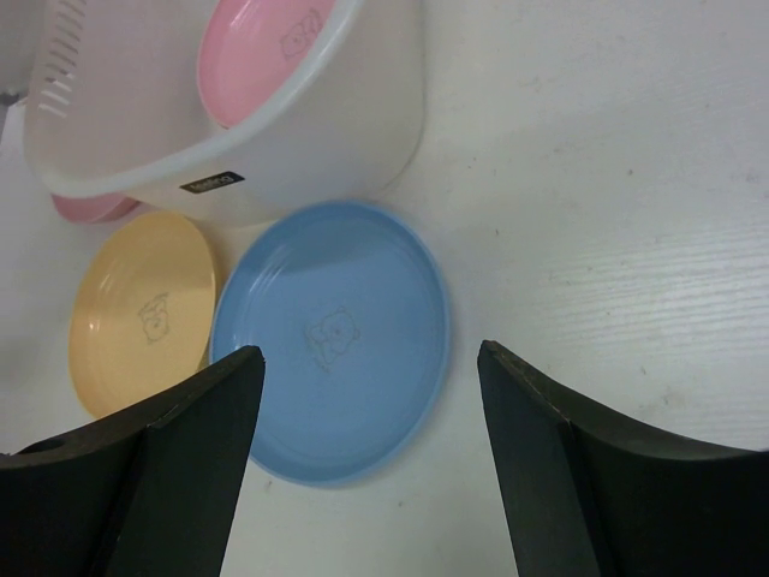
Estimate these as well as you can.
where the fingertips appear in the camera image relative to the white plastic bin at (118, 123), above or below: below
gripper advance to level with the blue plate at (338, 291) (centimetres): 15
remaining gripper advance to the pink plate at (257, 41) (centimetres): 37
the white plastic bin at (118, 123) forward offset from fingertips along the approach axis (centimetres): 28
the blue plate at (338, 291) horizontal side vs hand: left
